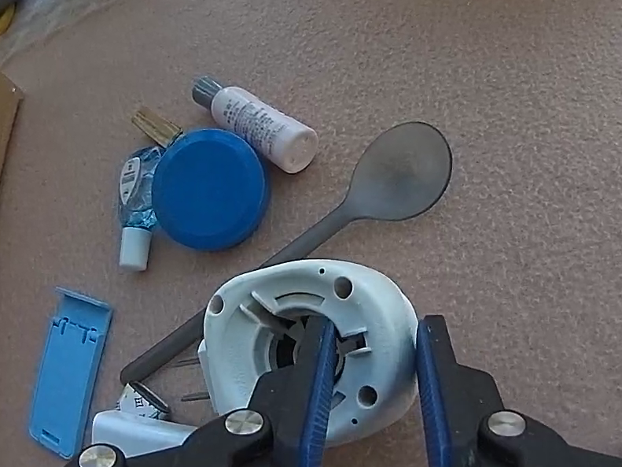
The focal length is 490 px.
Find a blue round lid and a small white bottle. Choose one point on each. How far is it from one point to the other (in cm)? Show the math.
Blue round lid: at (207, 181), depth ≈ 18.4 cm
Small white bottle: at (286, 142), depth ≈ 18.4 cm
Offset across the image ≈ 3.5 cm
Depth offset = 18.4 - 18.4 = 0.0 cm
Straight-line distance = √(offset across the image² + depth offset²) = √(3.5² + 0.0²) = 3.5 cm
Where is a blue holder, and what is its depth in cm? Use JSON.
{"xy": [81, 324], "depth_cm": 19.0}
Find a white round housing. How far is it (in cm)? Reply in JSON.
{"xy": [373, 316], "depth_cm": 11.2}
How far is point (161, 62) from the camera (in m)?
0.253
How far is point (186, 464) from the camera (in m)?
0.060
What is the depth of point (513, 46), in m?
0.205
